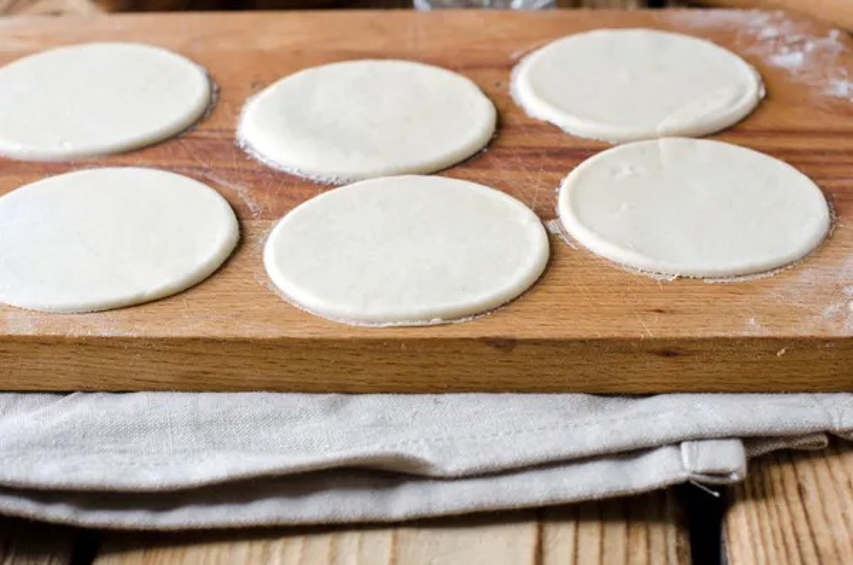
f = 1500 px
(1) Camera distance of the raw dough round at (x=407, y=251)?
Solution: 0.479 m.
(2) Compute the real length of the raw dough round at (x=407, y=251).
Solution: 0.090 m.
